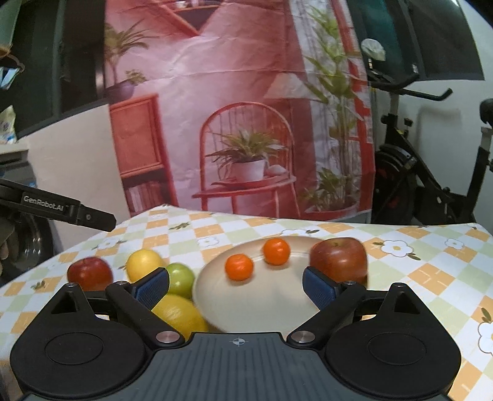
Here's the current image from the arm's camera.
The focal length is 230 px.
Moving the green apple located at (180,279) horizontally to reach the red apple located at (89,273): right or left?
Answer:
Left
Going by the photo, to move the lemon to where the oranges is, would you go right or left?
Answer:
Right
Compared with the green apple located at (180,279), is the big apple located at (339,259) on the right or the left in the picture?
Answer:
Right
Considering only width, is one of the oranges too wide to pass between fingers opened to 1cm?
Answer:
Yes
